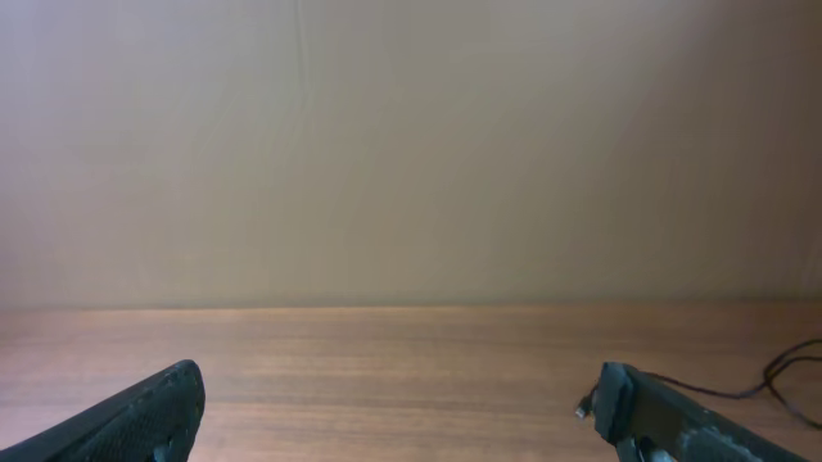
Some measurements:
**Question:** If the end effector travels 39 centimeters straight along where it's pointed, does it stop short of the small plug at x=583, y=411?
A: No
B: Yes
**Answer:** A

**Question:** What vertical offset, in the gripper frame, lies between the small plug at x=583, y=411 and the gripper's approach axis?
A: up 27.2 centimeters
B: down 27.2 centimeters
**Answer:** B

**Question:** Tell me the sideways offset of the small plug at x=583, y=411 relative to the end effector.
A: left 17.8 centimeters
B: right 17.8 centimeters
**Answer:** B

